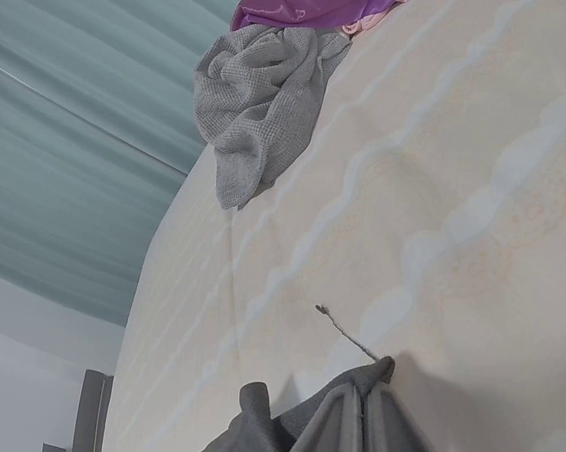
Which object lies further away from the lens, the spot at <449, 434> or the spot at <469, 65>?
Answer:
The spot at <469, 65>
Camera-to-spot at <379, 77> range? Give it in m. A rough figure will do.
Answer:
0.20 m
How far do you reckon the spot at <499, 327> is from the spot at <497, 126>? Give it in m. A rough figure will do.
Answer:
0.08 m
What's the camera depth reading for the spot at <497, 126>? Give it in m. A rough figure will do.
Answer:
0.09 m
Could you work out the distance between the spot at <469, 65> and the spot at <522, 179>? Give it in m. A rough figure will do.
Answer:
0.08 m
